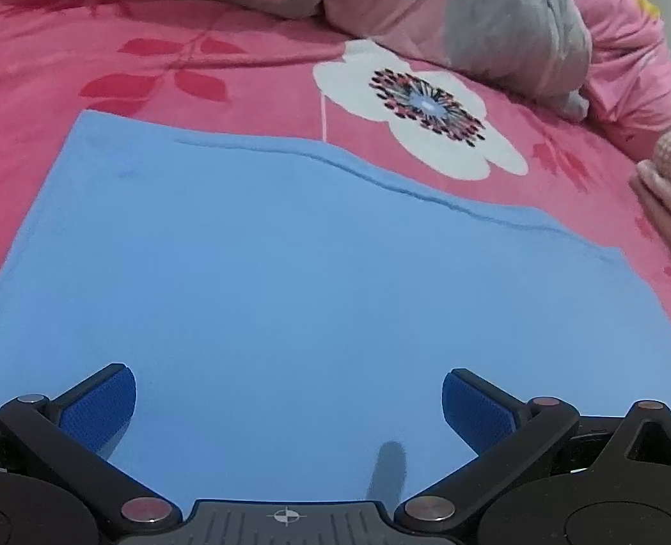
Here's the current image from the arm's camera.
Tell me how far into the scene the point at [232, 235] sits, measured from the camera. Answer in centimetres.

22.7

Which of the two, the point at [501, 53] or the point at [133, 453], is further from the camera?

point at [501, 53]

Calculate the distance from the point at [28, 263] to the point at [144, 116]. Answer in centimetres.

14.9

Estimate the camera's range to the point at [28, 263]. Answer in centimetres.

16.5

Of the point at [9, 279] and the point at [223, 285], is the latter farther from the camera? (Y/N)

Y

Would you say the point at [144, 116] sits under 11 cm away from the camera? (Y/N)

N

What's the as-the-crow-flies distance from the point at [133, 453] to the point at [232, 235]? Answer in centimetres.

11.8

